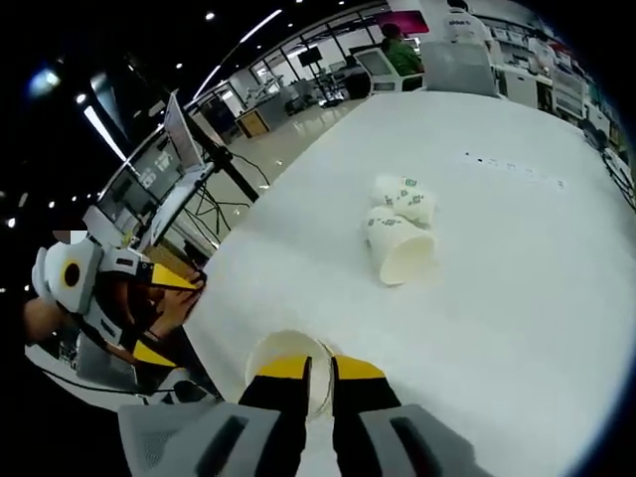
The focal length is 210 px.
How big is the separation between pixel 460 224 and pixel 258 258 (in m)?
0.359

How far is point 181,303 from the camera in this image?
15.55 inches

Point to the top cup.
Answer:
(288, 344)

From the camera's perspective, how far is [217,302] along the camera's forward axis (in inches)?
14.99

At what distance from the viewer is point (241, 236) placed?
0.479 metres

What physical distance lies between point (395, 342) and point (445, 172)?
0.316 m

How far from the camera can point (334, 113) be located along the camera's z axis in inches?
120.98

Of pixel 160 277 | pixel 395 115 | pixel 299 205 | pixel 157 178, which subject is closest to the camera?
pixel 160 277

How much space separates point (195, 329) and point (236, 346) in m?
0.144

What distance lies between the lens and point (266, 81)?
11.484 ft

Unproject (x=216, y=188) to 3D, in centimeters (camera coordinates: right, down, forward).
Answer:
(-191.5, -124.8, 340.9)

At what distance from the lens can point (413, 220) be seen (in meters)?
0.264

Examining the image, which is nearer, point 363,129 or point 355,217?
point 355,217

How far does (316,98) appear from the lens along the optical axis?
13.103 ft

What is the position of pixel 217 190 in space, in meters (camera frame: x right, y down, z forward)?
(-1.835, -1.172, 3.313)

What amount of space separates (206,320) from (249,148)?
14.803ft

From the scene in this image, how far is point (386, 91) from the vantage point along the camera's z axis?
1.410m

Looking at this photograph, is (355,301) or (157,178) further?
(157,178)
